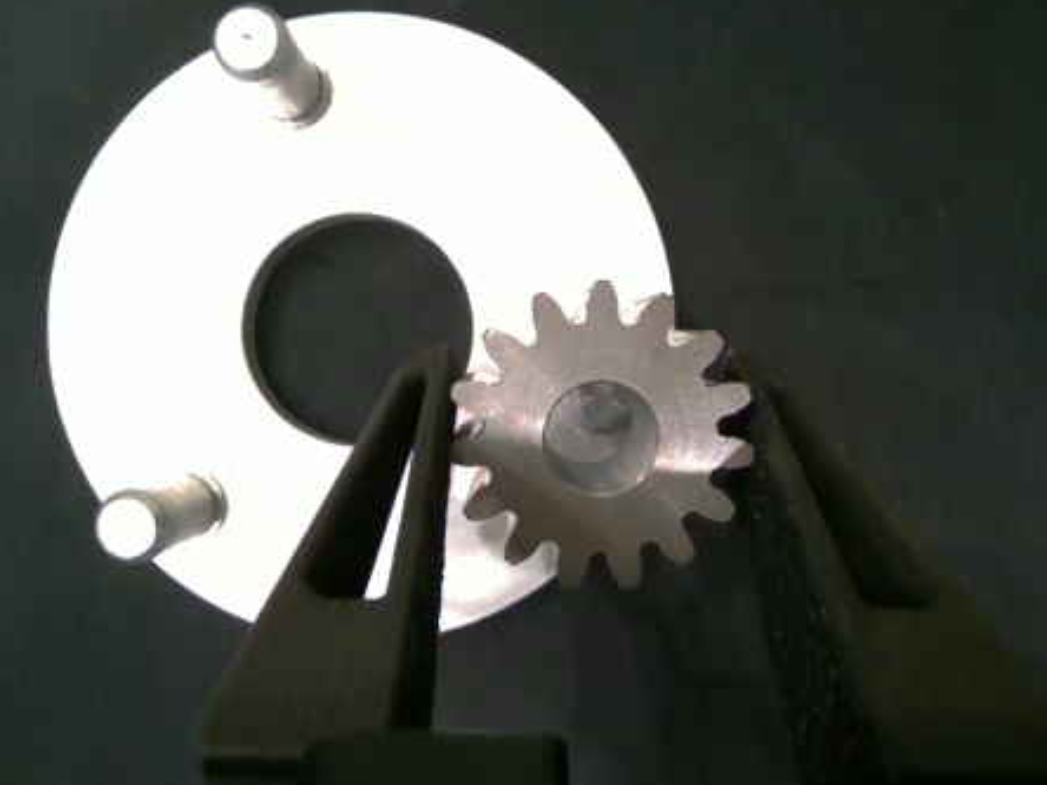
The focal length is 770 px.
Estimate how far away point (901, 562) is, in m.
0.083
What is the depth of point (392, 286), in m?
0.175
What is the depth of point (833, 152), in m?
0.174
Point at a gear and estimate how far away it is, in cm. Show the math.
Position in the image: (600, 446)
Opposite edges: (602, 284), (602, 552)
Apparent span = 552 - 284 = 268 px
Real span ≈ 3.7 cm
Depth = focal length · real span / apparent span = 770 · 3.7 / 268 = 10.6 cm
